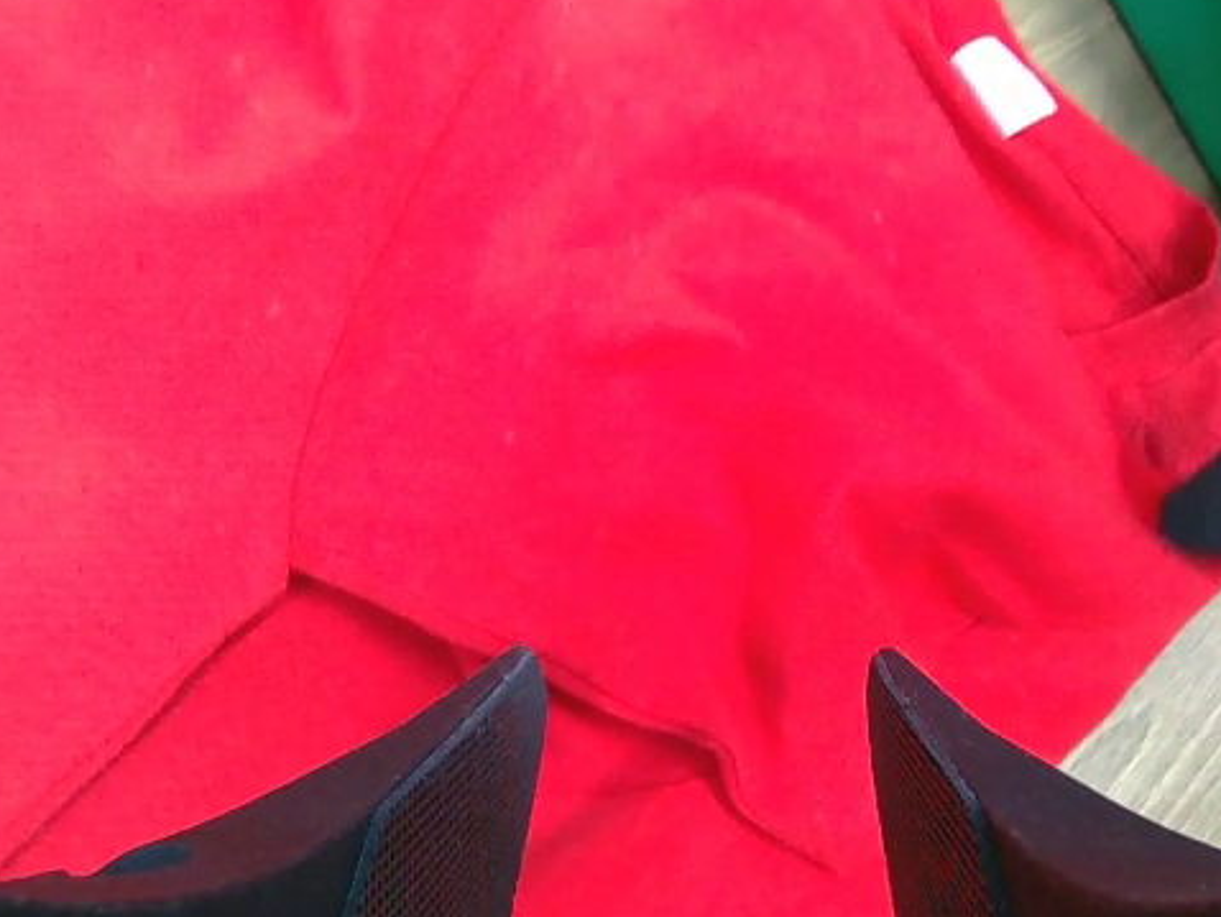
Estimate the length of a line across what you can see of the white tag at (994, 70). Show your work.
Real span ≈ 2.6 cm
Opposite edges: (973, 42), (1033, 122)
Span in pixels = √((1033 - 973)² + (122 - 42)²) = 100 px
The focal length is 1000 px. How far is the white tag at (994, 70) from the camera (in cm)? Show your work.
Depth = focal length · real span / span in pixels = 1000 · 2.6 / 100 = 26.0 cm
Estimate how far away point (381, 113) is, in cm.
20.2
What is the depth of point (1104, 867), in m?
0.07
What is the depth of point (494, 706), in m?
0.12
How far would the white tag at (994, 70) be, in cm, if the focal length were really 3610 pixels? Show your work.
Depth = focal length · real span / span in pixels = 3610 · 2.6 / 100 = 93.9 cm
